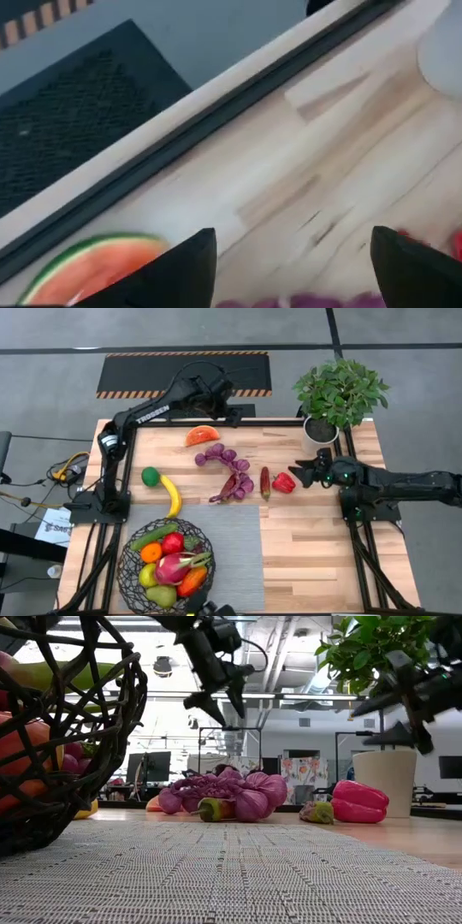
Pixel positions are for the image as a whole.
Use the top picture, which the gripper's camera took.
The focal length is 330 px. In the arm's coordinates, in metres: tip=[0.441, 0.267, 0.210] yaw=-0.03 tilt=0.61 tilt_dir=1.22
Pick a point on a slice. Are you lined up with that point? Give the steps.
Slice: pixel (88, 268)
Going straight down, the gripper lands at: (226, 254)
Gap right in the image ≈ -0.109 m
Gap up in the image ≈ -0.012 m
Image right, in the arm's axes = (cos(yaw), sin(yaw)) = (cos(-0.03), sin(-0.03)) = (1.000, -0.030)
Image up, in the arm's axes = (-sin(yaw), cos(yaw)) = (0.030, 1.000)
Move = gap right × image right + gap up × image up = -0.109 × (1.000, -0.030) + (-0.012) × (0.030, 1.000) = (-0.109, -0.009) m
Goal = tip + move = (0.441, 0.267) + (-0.109, -0.009) = (0.332, 0.258) m
Distance to move = √((-0.109)² + (-0.009)²) = 0.109 m
Lined up (within 0.02 m)? 0.109 ≥ 0.02, so no
